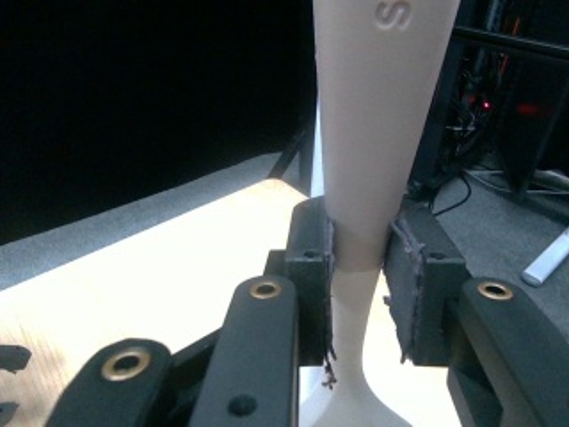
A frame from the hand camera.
1. Locate a pale handle and estimate the distance from the camera (millimeters).
(370, 134), 70 mm
